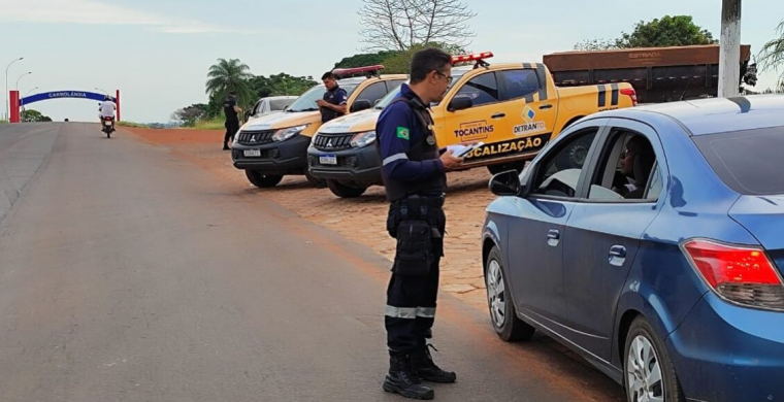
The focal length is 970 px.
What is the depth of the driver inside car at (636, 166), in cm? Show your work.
Edge pixels: (644, 136), (624, 198)
Real size: about 32.7 cm
Apparent size = sqrt((644 - 624)^2 + (198 - 136)^2) = 65 px
Depth = focal length * real size / apparent size = 970 * 32.7 / 65 = 488.0 cm
